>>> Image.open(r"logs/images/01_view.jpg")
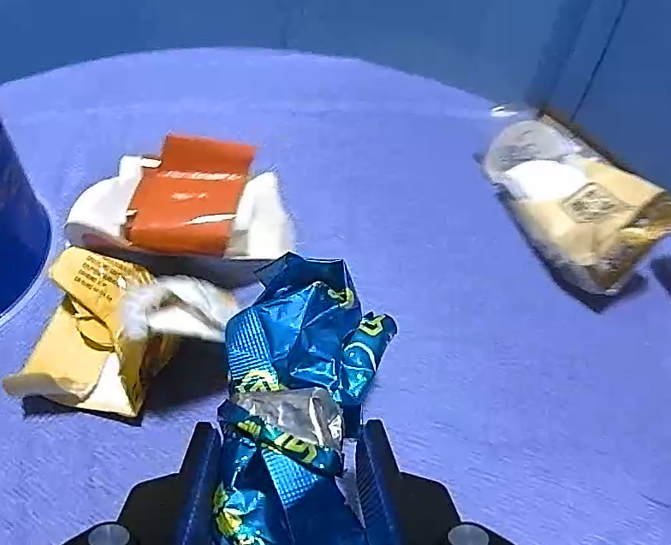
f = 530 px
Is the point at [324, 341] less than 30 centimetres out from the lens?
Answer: yes
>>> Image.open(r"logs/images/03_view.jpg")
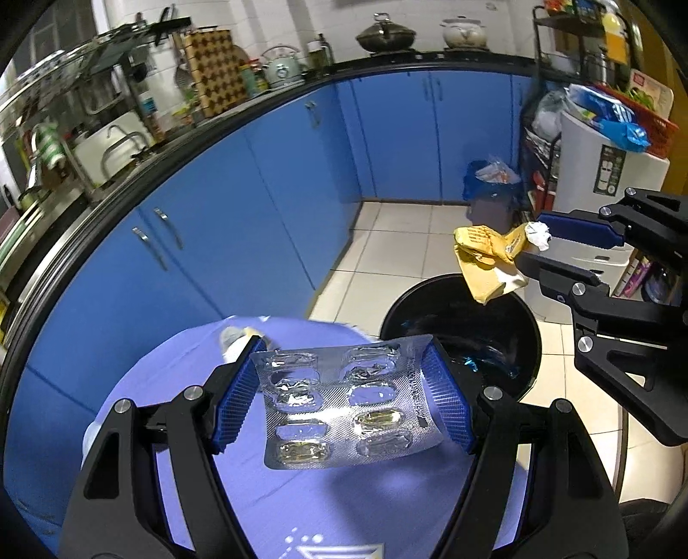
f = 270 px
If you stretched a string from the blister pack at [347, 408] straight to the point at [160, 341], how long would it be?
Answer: 53.1 centimetres
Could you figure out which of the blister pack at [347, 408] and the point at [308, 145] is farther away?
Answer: the point at [308, 145]
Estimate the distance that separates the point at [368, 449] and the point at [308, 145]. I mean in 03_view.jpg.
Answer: 99.4 centimetres
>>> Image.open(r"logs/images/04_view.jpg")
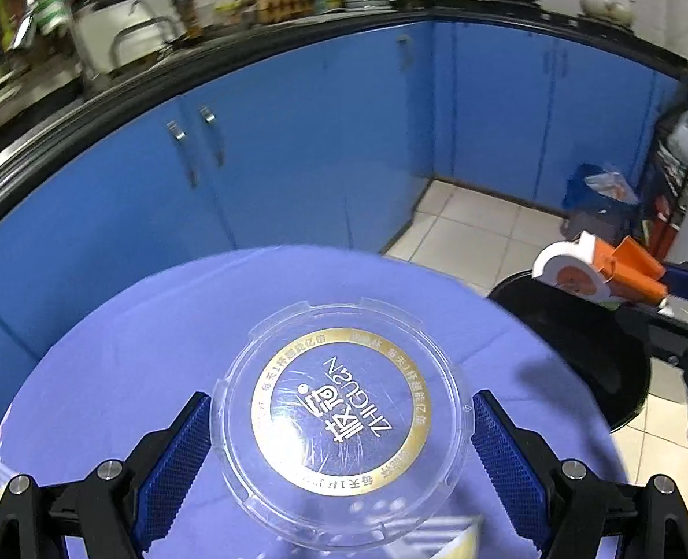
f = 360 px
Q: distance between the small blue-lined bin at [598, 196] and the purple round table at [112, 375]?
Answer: 130.4 centimetres
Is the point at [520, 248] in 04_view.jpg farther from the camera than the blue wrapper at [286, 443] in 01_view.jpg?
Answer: yes
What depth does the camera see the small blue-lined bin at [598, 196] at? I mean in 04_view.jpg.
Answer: 94.3 centimetres
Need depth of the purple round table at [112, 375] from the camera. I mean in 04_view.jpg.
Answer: 27.1 centimetres
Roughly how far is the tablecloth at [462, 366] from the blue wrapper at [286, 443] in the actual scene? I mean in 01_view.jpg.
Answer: 9.2 centimetres
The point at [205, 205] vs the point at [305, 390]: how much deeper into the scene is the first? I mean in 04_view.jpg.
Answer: 44.1 centimetres
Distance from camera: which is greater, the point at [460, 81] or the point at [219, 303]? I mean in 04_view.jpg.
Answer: the point at [460, 81]
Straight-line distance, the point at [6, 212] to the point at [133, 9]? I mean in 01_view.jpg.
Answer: 29.9 centimetres
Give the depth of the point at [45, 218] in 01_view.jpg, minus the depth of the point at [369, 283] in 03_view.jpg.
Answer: -94.2 centimetres
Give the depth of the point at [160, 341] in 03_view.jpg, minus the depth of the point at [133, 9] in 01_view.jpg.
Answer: 8.7 centimetres
